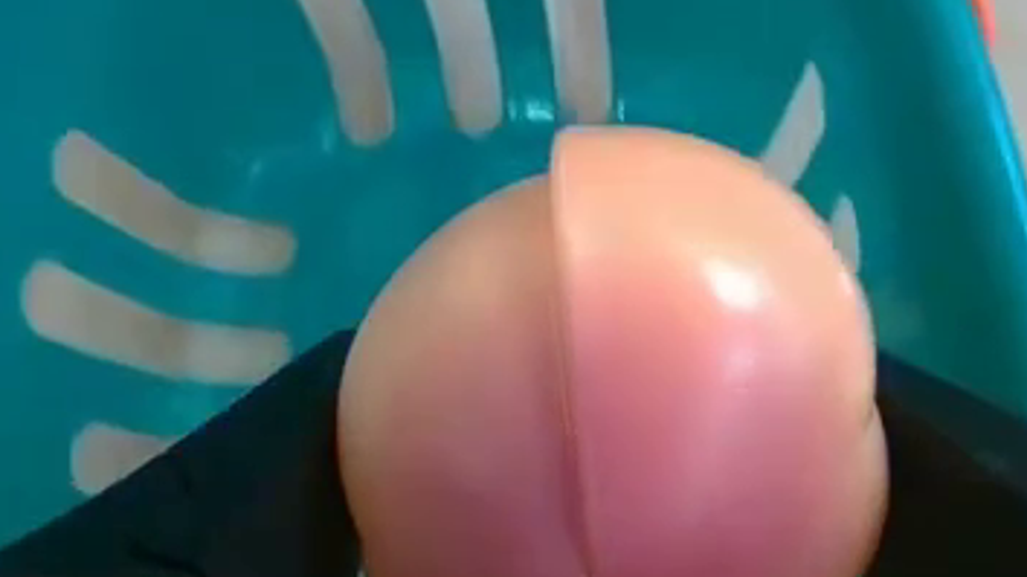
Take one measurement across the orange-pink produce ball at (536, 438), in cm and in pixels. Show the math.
Real size ≈ 4.5 cm
Edge pixels: (344, 460), (872, 401)
Size in the image = sqrt((872 - 344)^2 + (460 - 401)^2) = 531 px
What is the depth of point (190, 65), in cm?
20.1
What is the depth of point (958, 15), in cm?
11.4
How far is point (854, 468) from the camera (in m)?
0.079
